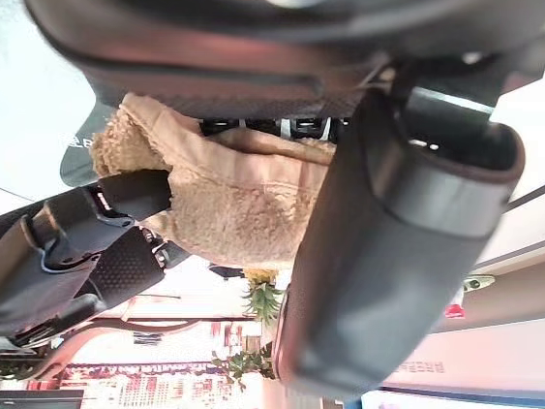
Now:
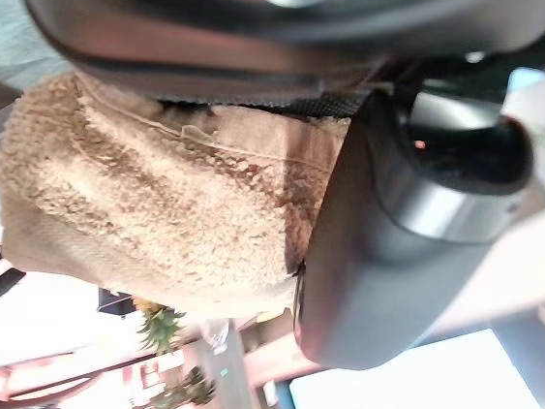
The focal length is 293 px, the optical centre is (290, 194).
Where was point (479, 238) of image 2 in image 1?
on the gripper
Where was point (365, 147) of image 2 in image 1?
on the gripper
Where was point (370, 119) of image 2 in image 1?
on the gripper
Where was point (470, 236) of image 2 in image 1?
on the gripper
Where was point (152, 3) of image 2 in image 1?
on the gripper
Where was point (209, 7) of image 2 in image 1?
on the gripper
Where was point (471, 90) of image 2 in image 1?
on the gripper
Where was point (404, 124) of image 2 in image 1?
on the gripper
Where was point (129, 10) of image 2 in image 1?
on the gripper
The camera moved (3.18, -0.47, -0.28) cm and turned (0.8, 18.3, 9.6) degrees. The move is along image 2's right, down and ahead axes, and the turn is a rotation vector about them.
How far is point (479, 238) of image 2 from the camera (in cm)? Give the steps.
Same point in image 1: it moves with the camera, so can't triangulate
Estimated depth ≈ 6.1 cm
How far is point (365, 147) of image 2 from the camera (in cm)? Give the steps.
Same point in image 1: it moves with the camera, so can't triangulate
Estimated depth ≈ 6.6 cm
